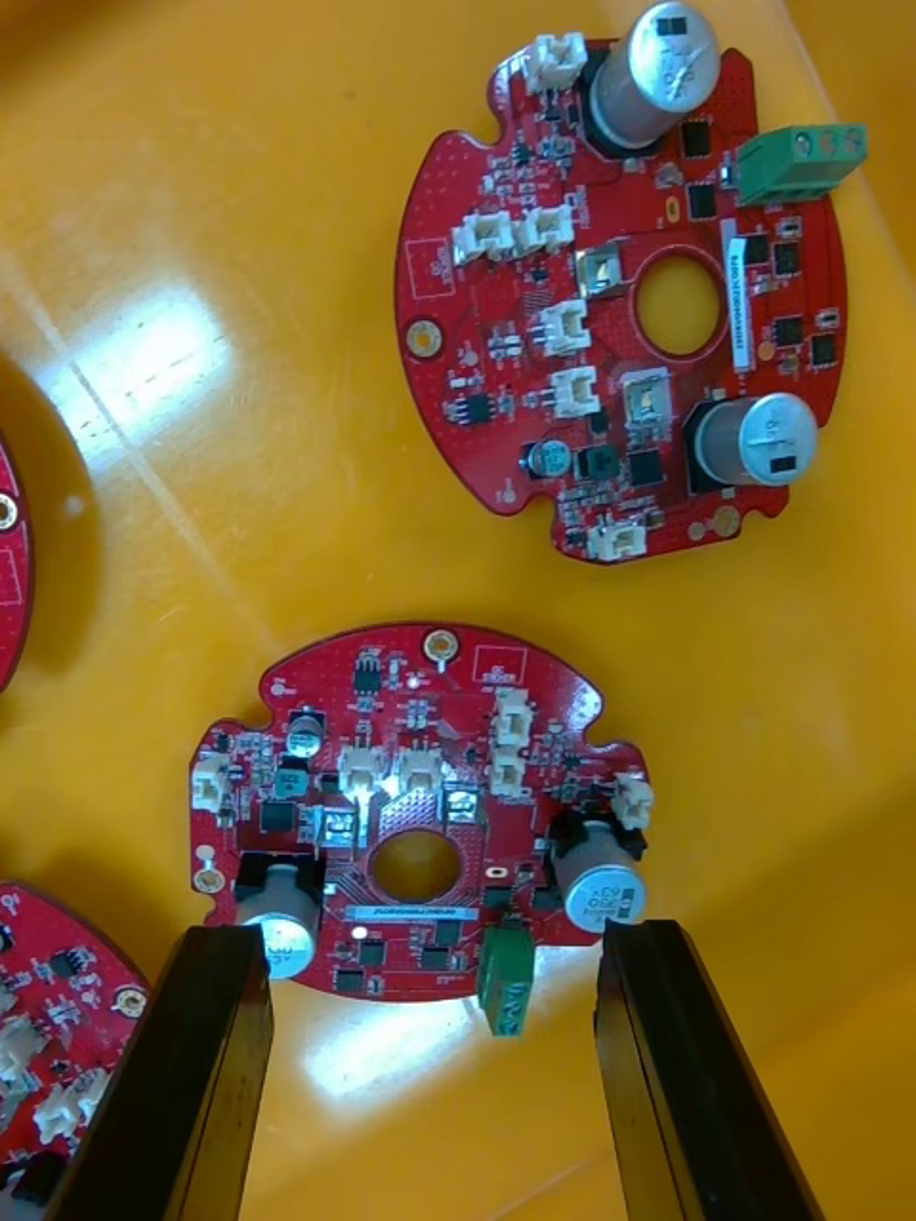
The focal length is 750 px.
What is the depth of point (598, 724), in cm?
16.1
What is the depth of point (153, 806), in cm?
15.4
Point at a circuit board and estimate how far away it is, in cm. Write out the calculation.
Location: (487, 367)
Edge pixels: (592, 42), (649, 554)
Apparent size = √((649 - 592)² + (554 - 42)²) = 515 px
Physical size ≈ 9.0 cm
Depth = focal length · physical size / apparent size = 750 · 9.0 / 515 = 13.1 cm
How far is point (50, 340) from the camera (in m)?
0.137
